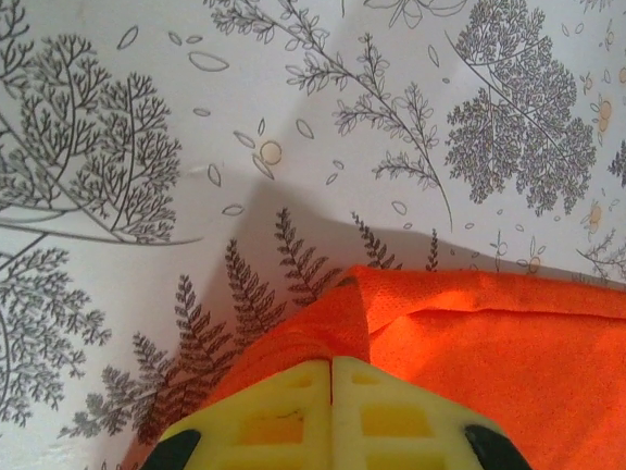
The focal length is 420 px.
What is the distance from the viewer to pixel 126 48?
109mm

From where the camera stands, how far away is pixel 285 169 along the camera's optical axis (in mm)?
138

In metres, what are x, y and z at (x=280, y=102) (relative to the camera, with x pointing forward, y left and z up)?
(0.132, 0.010, 0.042)

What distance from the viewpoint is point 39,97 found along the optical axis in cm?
10.2

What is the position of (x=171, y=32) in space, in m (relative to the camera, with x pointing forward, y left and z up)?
(0.113, 0.038, 0.055)

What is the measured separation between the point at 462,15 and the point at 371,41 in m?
0.05

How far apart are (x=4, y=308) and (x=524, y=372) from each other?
0.790 ft

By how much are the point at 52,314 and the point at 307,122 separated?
92 millimetres

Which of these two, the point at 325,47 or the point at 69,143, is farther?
the point at 325,47

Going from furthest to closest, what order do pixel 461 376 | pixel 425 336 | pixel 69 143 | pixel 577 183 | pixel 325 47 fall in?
1. pixel 577 183
2. pixel 461 376
3. pixel 425 336
4. pixel 325 47
5. pixel 69 143

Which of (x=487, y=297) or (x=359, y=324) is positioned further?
(x=487, y=297)

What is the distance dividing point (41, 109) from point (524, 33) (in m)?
0.19

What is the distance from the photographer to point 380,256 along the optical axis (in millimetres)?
166

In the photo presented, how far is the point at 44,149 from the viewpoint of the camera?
104 millimetres

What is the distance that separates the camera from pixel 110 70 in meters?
0.11

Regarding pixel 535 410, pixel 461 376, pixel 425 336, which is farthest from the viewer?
pixel 535 410

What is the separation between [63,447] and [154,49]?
113 mm

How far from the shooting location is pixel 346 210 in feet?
0.50

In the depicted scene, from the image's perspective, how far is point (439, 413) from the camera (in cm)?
6.7

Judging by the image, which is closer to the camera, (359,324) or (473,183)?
(359,324)

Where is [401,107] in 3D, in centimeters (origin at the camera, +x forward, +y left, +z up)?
(15.6, -3.3, 4.8)

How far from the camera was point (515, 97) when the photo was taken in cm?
18.8

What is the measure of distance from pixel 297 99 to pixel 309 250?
5.1 cm
